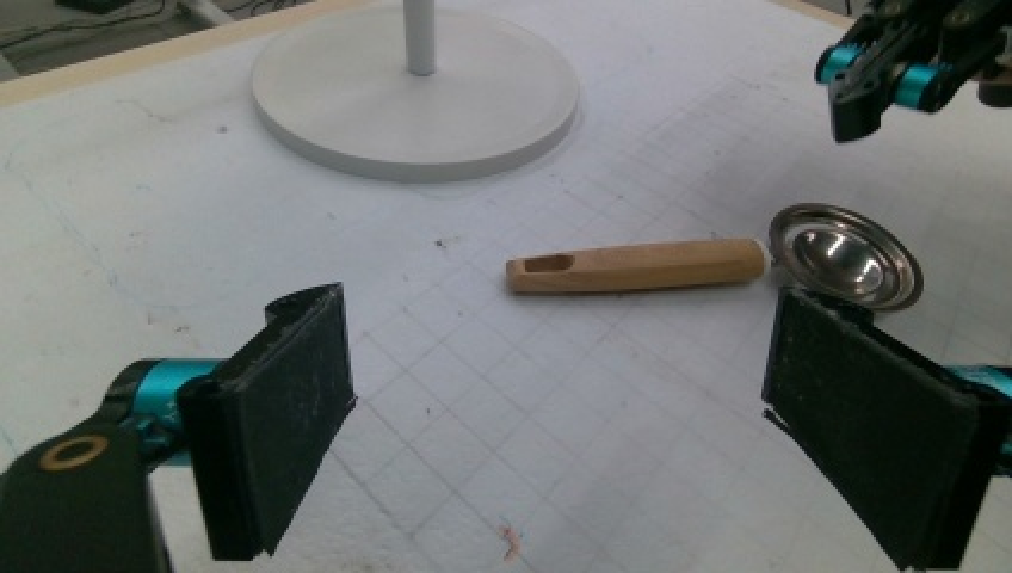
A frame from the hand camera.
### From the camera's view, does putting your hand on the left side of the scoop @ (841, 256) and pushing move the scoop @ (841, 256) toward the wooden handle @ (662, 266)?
No.

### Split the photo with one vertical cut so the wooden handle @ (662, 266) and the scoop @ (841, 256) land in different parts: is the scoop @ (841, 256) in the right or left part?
Right.

